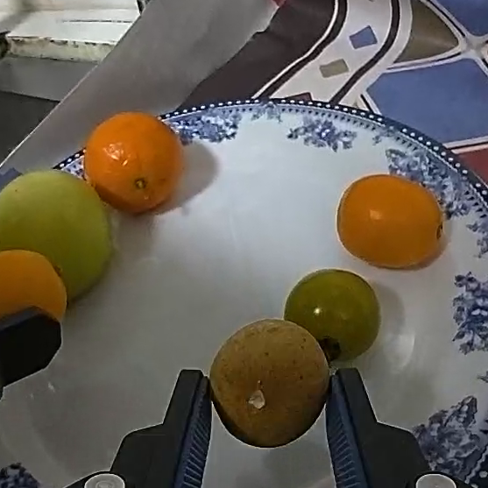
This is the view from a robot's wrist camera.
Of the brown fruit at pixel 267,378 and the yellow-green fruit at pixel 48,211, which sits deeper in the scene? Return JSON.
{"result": "yellow-green fruit"}
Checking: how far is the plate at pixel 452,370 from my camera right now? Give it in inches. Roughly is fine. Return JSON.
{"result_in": 6}
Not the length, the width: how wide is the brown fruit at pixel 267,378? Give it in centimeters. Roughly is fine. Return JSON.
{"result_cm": 3}
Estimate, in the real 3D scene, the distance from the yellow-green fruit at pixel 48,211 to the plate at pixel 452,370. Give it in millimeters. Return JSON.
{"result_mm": 141}
